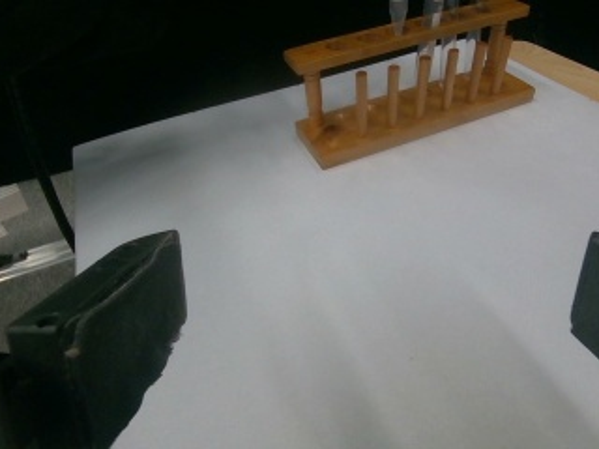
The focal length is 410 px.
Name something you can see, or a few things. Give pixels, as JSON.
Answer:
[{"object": "rack", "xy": [414, 85]}]

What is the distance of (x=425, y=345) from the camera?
0.23 m

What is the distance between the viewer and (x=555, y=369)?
0.21 m

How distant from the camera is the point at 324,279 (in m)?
0.28

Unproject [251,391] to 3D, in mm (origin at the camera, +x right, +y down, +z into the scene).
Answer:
(-26, 93, 228)

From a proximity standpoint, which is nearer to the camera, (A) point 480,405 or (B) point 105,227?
(A) point 480,405

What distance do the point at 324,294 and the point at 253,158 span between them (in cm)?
17.4

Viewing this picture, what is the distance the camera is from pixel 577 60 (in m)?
1.24

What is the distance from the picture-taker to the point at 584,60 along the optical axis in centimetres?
122.4

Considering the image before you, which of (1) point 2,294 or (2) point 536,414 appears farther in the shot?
(1) point 2,294

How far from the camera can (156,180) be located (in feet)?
1.25

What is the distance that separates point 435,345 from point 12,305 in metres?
1.29

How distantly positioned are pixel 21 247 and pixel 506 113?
1.43 metres

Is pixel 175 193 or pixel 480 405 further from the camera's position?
pixel 175 193

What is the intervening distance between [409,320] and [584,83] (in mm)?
406

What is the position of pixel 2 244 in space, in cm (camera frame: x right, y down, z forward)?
(-91.8, 6.2, 134.4)

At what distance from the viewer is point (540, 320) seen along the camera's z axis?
9.06 inches

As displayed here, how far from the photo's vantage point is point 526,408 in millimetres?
198
